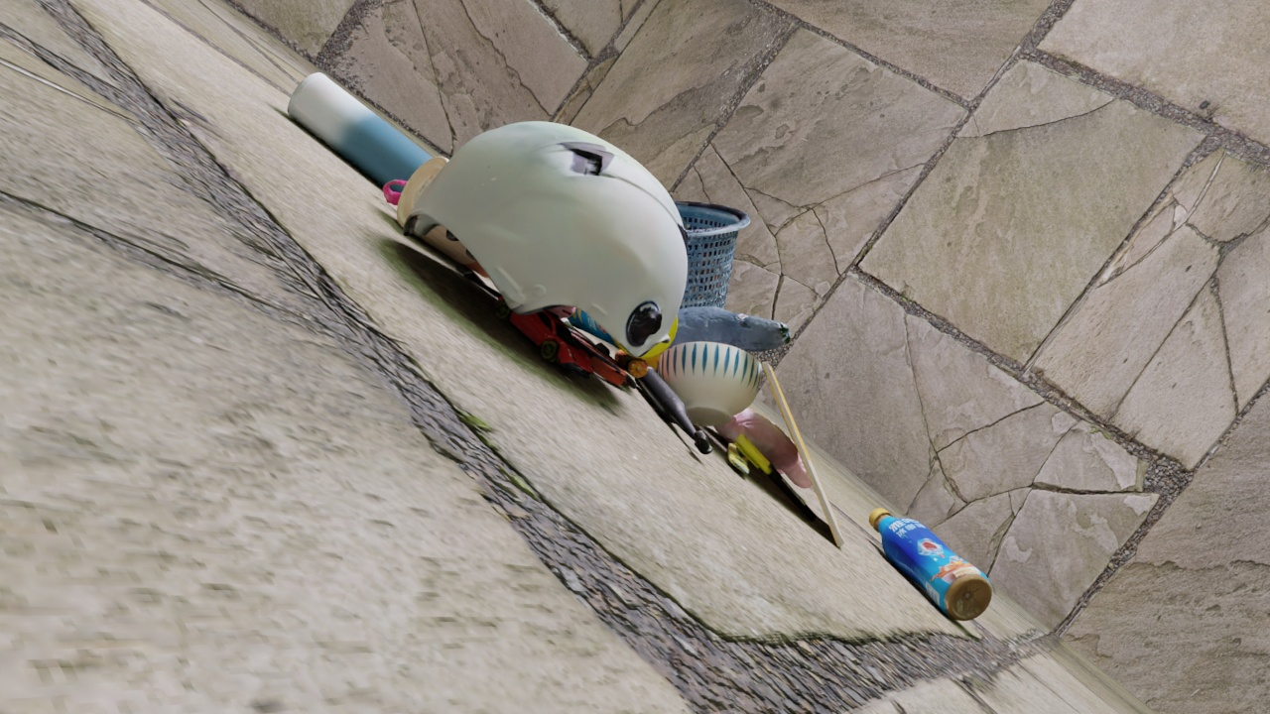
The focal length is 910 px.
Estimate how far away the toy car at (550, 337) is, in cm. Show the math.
Edges: (502, 299), (584, 375)
Real size across the line of sight ≈ 9.4 cm
Apparent size = √((584 - 502)² + (375 - 299)²) = 112 px
Depth = focal length × real size / apparent size = 910 × 9.4 / 112 = 76.4 cm
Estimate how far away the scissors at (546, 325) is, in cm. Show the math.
Edges: (463, 274), (634, 383)
Real size across the line of sight ≈ 19.3 cm
Apparent size = √((634 - 463)² + (383 - 274)²) = 203 px
Depth = focal length × real size / apparent size = 910 × 19.3 / 203 = 86.5 cm
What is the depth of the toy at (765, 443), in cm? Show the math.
Edges: (719, 426), (810, 486)
Real size across the line of sight ≈ 13.5 cm
Apparent size = √((810 - 719)² + (486 - 426)²) = 109 px
Depth = focal length × real size / apparent size = 910 × 13.5 / 109 = 112.7 cm
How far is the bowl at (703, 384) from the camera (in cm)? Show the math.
Edges: (658, 372), (762, 372)
Real size across the line of sight ≈ 11.6 cm
Apparent size = 762 - 658 = 104 px
Depth = focal length × real size / apparent size = 910 × 11.6 / 104 = 101.5 cm
